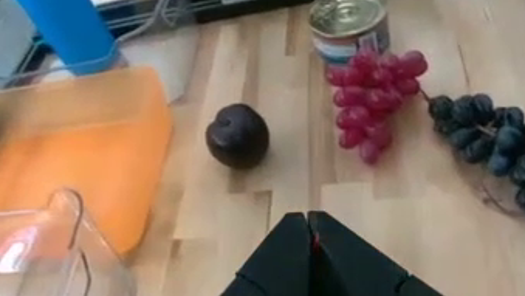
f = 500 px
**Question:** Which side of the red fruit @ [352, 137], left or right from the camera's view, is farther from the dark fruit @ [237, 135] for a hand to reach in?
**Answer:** right

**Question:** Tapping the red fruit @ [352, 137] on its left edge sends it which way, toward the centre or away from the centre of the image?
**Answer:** away from the centre

